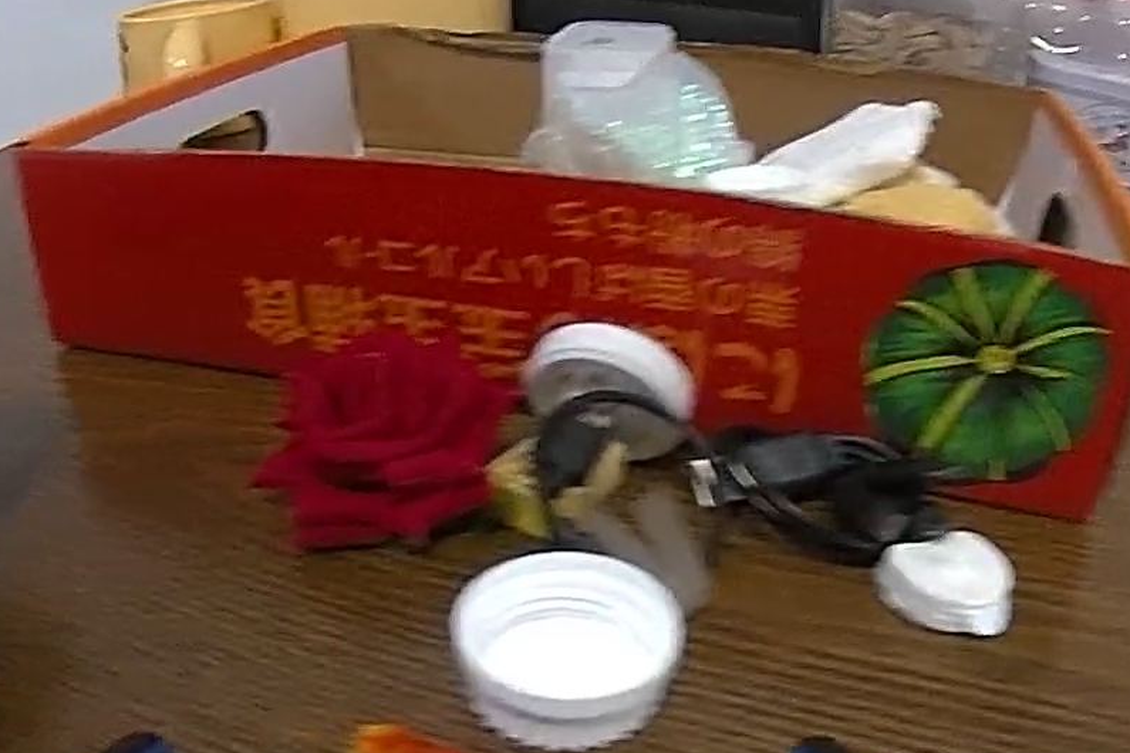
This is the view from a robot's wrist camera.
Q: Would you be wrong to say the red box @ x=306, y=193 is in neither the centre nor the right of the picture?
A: No
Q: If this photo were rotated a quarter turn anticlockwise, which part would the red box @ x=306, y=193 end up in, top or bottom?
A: Bottom
